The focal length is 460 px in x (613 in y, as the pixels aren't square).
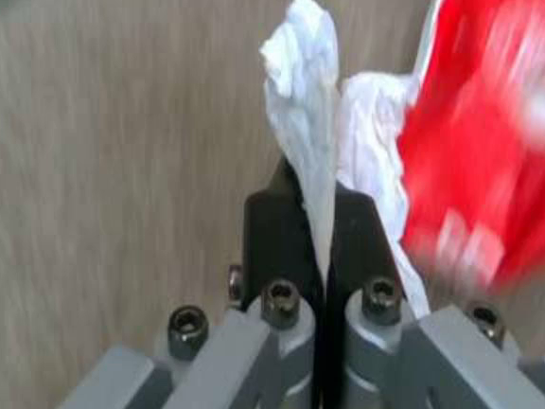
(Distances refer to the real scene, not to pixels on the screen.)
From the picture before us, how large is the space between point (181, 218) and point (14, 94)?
0.315 ft

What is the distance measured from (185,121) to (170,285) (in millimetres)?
55

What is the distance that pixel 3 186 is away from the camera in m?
0.194

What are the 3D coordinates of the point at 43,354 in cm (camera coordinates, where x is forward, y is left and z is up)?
(17.0, 8.5, -4.2)

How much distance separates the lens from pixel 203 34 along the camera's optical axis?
0.215 metres

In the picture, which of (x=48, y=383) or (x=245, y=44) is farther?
(x=245, y=44)

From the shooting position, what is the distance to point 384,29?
0.690ft

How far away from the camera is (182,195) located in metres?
0.188

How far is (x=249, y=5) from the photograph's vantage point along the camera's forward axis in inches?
8.61

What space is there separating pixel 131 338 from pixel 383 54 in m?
0.139

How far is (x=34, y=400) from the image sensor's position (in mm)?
166

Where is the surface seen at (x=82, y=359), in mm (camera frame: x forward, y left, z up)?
(169, 70, -43)

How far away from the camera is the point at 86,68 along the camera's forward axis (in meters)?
0.212

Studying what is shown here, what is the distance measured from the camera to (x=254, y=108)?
201mm

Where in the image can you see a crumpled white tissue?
(310,96)

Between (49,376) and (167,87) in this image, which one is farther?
(167,87)
